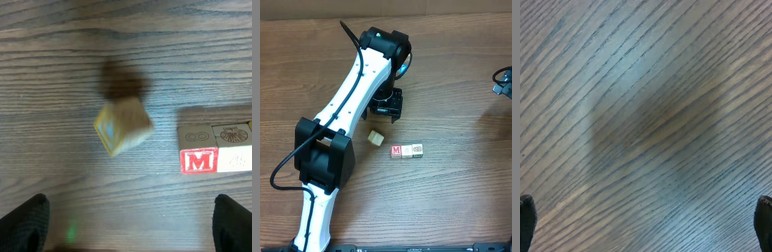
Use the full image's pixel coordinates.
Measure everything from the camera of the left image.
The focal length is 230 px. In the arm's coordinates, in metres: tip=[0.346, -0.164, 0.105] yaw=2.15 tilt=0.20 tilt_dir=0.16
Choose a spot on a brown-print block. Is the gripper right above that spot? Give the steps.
Brown-print block: pixel (235, 146)
Spot straight below the gripper: (138, 86)
Offset right in the picture ≈ 0.080 m
Offset up in the picture ≈ -0.033 m
Picture right, in the arm's axes = (cos(yaw), sin(yaw)) = (cos(2.15), sin(2.15)) = (-0.547, 0.837)
Picture up, in the arm's axes = (-sin(yaw), cos(yaw)) = (-0.837, -0.547)
Move = offset right × picture right + offset up × picture up = 0.080 × (-0.547, 0.837) + (-0.033) × (-0.837, -0.547) = (-0.016, 0.085) m
Goal = tip + move = (0.346, -0.164) + (-0.016, 0.085) = (0.330, -0.079) m
Length of the move = √((-0.016)² + 0.085²) = 0.086 m
Lined up (within 0.02 m)? 0.086 ≥ 0.02, so no
